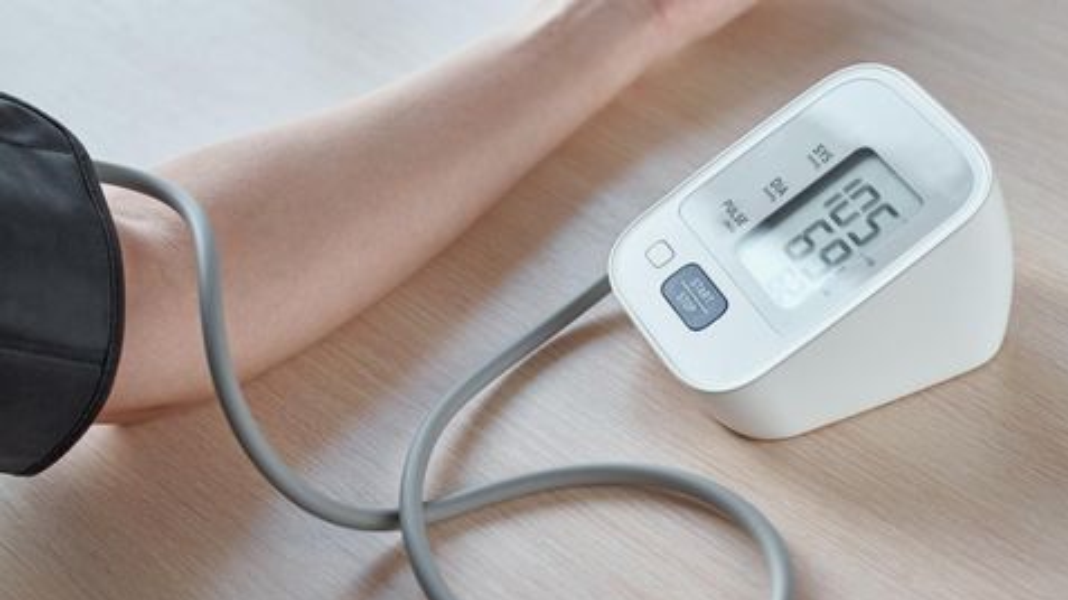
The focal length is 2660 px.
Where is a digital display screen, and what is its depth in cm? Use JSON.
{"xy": [829, 231], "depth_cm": 81.6}
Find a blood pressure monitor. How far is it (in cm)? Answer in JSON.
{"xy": [825, 258], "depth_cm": 81.1}
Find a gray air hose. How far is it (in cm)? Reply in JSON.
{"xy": [486, 493], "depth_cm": 80.8}
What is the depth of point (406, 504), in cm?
80.1
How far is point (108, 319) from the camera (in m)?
0.817
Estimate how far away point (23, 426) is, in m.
0.804
